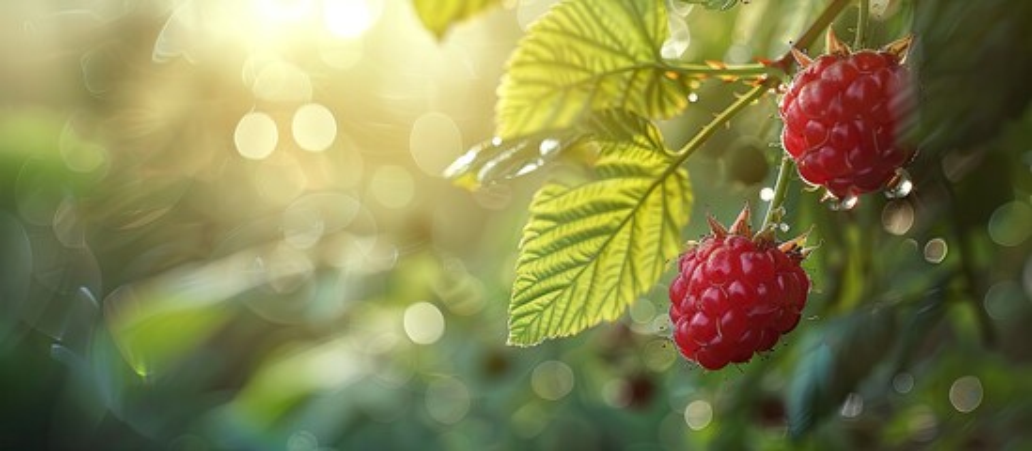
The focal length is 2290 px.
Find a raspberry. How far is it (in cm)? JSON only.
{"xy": [848, 117], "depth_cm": 33.5}
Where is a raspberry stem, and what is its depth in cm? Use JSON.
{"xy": [724, 70], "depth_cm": 35.5}
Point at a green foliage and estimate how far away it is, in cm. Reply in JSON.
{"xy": [598, 239], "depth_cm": 35.7}
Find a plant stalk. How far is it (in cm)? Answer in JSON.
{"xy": [779, 194], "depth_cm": 35.9}
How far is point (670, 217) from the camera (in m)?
0.36
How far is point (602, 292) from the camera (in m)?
0.36
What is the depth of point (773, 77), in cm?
35.3
